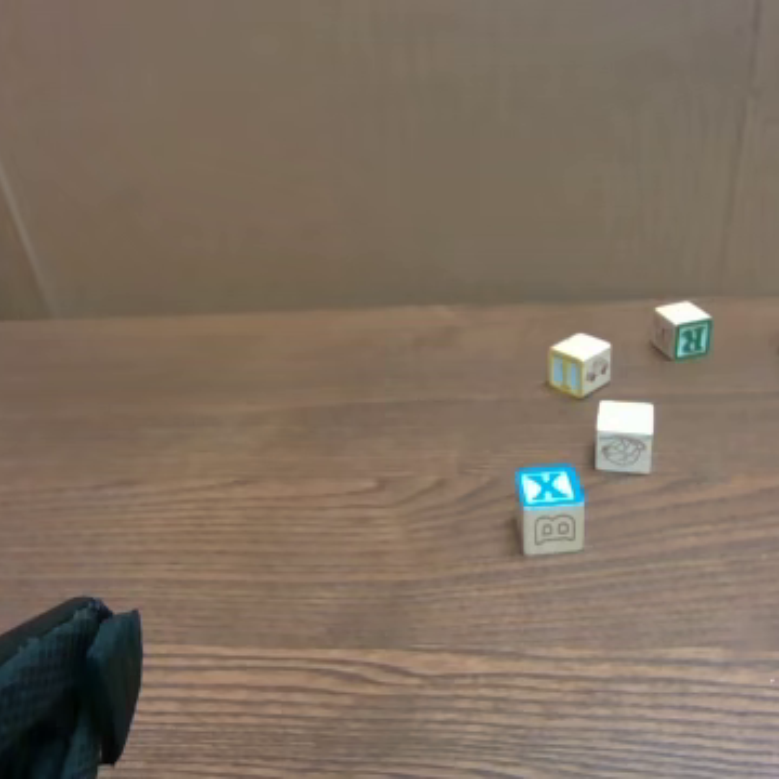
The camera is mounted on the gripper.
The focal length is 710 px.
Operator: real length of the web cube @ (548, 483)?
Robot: 42 millimeters
